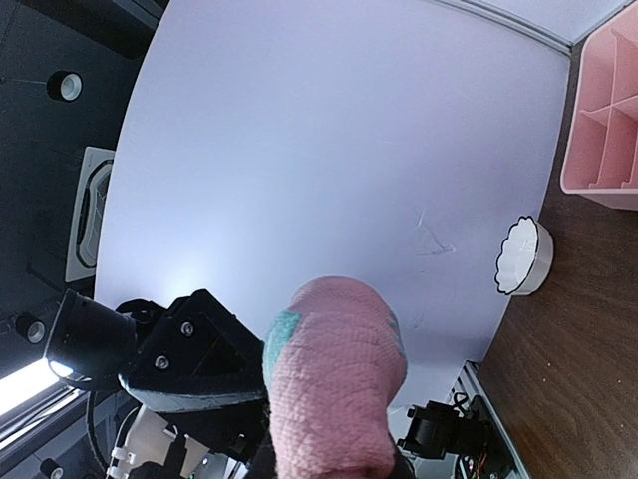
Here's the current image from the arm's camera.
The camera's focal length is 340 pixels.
what depth is pixel (427, 331) at
Answer in mm.
Answer:
662 mm
Depth to pixel (459, 205), please. Answer in mm.
Answer:
621 mm
What is the Euclidean distance between pixel (193, 30) and pixel (59, 59)? Answer in mm.
Answer:
1967 mm
please estimate depth for pixel (510, 202)
Answer in mm.
Answer:
603 mm
camera to pixel (553, 166) distance pls
Answer in mm.
Answer:
519 mm
Please report how much more distance separates the camera from pixel (59, 59) than from pixel (193, 30). Answer in mm.
Answer:
969 mm
depth of pixel (564, 216)
Answer in mm.
Answer:
451 mm
Please give distance of pixel (510, 202) from pixel (427, 331). Answer in mm.
Answer:
315 mm
